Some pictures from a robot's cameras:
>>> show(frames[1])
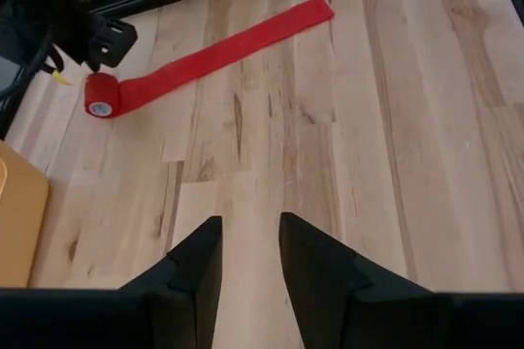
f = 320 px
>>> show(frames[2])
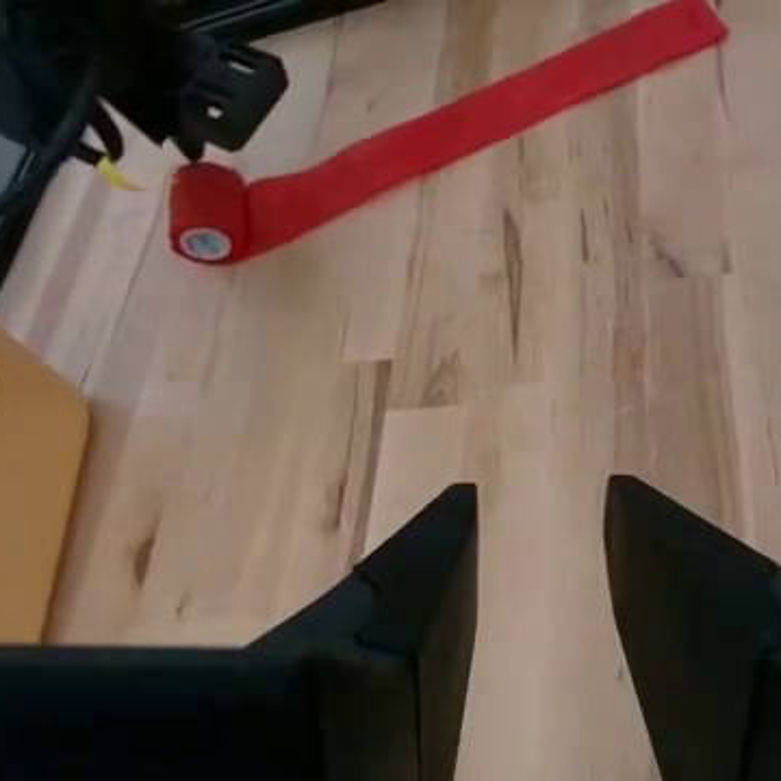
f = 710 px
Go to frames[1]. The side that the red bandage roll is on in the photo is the left.
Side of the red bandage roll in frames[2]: left.
